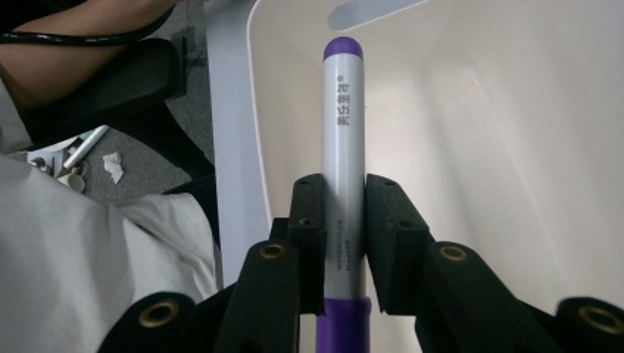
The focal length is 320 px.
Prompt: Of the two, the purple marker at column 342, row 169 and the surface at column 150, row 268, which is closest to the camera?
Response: The purple marker at column 342, row 169.

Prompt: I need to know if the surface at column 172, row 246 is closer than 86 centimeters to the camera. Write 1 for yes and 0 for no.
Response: 1

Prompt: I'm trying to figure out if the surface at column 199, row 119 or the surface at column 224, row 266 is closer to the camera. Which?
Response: The surface at column 224, row 266.

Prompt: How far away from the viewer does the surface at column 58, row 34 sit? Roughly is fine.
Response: 35 centimeters.

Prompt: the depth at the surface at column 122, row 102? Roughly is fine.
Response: 37 centimeters.

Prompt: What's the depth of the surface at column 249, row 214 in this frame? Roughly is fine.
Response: 33 centimeters.

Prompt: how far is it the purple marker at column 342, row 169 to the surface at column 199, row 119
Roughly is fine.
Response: 127 centimeters.

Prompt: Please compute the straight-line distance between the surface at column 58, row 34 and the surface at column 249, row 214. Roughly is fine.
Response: 29 centimeters.

